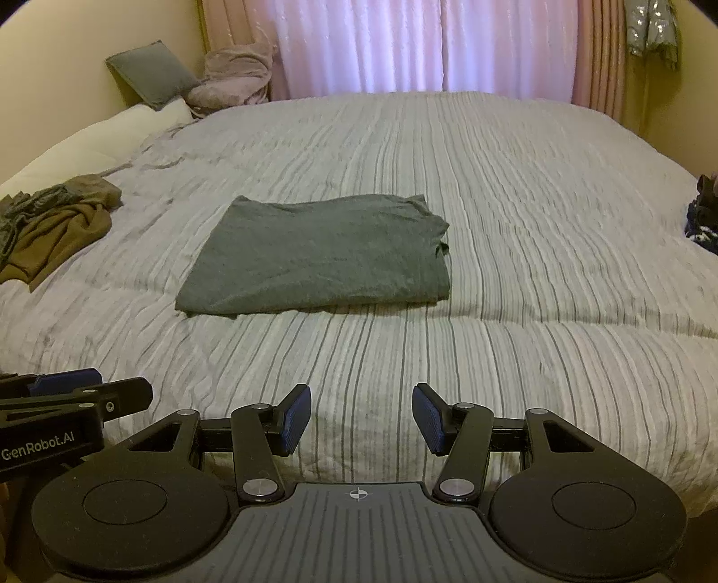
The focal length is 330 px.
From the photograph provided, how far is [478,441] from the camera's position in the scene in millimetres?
73

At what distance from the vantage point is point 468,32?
1254mm

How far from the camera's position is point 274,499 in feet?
0.182

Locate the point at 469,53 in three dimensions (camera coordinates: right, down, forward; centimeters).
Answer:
(58.6, -138.0, 134.5)

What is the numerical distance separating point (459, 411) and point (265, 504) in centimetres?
6.0

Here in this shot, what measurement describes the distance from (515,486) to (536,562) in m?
0.020

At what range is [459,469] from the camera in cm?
6.2

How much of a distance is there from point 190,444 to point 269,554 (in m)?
0.039

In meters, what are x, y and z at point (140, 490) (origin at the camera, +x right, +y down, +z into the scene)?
(-0.044, 0.037, 0.048)

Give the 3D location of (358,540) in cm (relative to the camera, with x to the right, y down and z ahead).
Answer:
(0.0, 3.8, 4.5)

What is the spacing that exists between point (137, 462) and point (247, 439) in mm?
28

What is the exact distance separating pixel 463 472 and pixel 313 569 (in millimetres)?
37

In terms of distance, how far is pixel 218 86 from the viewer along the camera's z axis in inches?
50.31

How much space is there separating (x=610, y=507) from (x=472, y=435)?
0.131ft

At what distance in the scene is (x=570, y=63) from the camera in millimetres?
1169

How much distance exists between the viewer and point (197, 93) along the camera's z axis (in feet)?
4.093

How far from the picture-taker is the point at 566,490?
5.0 cm

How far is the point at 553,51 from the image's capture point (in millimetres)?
1165
